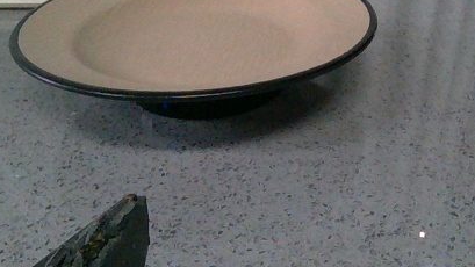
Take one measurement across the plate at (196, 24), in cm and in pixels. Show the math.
Actual size: about 20.4 cm
Opposite edges: (11, 41), (371, 41)
Apparent size = 371 - 11 = 360 px
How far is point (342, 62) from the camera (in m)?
0.245
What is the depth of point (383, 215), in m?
0.208
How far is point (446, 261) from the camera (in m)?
0.186
